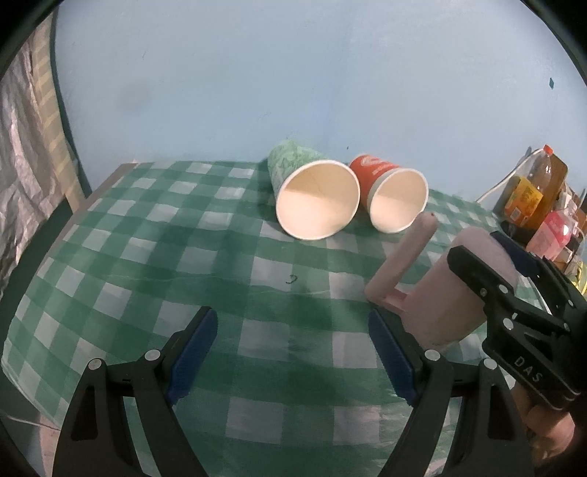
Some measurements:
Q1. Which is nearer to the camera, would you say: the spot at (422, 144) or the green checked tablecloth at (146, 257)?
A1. It looks like the green checked tablecloth at (146, 257) is nearer.

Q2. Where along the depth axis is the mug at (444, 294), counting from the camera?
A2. 13.4 centimeters or so.

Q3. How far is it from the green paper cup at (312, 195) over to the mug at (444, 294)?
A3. About 18.9 centimeters.

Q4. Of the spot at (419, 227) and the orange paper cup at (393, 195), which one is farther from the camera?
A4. The orange paper cup at (393, 195) is the more distant one.

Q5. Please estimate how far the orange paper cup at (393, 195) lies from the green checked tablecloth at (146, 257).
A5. Close to 30.6 centimeters.

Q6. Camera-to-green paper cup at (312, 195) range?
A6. Somewhere near 27.1 centimeters.

